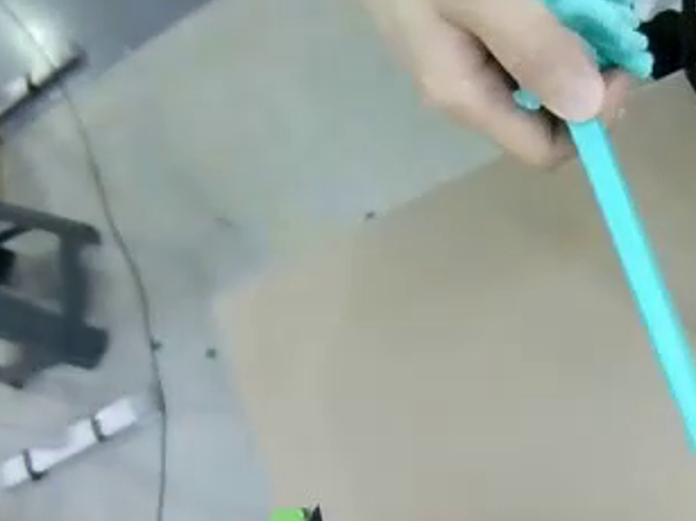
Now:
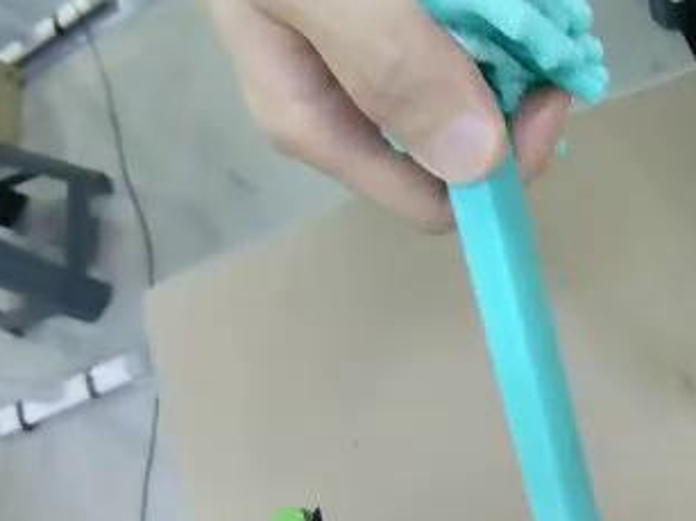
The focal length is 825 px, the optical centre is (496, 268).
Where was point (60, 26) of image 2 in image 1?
[33, 84]
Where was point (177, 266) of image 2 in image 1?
[174, 305]
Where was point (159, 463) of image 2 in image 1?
[171, 497]
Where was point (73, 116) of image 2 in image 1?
[54, 171]
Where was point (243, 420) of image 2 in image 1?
[318, 401]
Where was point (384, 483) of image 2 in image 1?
[450, 438]
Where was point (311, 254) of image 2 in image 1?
[366, 254]
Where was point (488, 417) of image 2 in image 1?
[534, 372]
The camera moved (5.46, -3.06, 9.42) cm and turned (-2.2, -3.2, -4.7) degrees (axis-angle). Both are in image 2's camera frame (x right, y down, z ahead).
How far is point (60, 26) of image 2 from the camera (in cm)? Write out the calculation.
Match in image 1: (33, 84)
Lens distortion: too large to triangulate
Estimated depth ≈ 188.6 cm
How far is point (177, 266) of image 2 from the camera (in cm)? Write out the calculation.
Match in image 1: (174, 305)
Lens distortion: too large to triangulate
Estimated depth ≈ 162.3 cm
